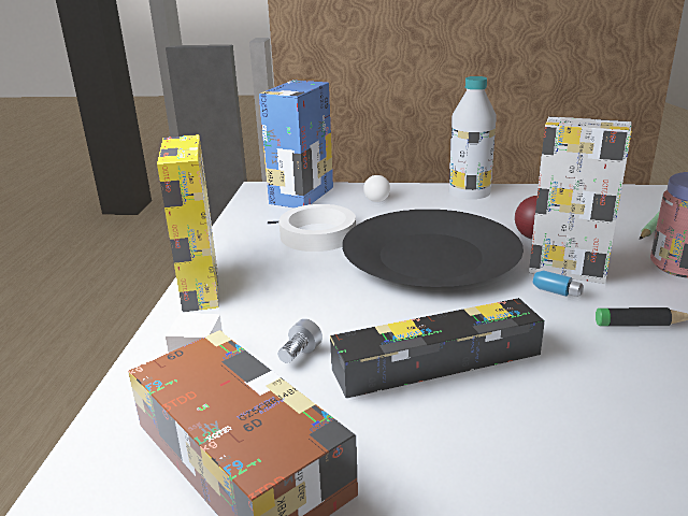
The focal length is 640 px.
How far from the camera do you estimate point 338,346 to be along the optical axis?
55.7cm

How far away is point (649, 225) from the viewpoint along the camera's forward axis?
0.825 metres

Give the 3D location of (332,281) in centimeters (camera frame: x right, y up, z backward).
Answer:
(-1.3, -2.7, -74.4)

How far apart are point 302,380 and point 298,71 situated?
86.8 centimetres

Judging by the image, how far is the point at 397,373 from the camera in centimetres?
55.9

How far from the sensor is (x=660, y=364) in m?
0.583

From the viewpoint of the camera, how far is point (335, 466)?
42.9 centimetres

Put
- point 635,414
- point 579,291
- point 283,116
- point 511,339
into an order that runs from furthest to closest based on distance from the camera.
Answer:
point 283,116, point 579,291, point 511,339, point 635,414

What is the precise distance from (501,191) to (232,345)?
58.4 cm

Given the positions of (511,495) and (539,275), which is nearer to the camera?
(511,495)

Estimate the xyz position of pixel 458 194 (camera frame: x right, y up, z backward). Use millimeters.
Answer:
(171, 96, -960)

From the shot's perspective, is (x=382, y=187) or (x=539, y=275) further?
(x=382, y=187)

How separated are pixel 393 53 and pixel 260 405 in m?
0.960

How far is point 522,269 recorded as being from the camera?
0.755 meters

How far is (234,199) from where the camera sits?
987mm

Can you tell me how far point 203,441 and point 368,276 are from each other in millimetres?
357

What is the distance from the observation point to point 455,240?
0.822 meters

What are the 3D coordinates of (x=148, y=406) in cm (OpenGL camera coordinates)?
(-15.0, -11.4, -49.2)

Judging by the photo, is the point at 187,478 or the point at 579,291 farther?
the point at 579,291

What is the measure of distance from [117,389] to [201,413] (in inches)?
6.19

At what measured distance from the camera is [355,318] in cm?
67.0

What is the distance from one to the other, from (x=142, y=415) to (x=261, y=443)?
0.453 ft

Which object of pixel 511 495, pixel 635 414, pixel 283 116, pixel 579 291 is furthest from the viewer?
pixel 283 116
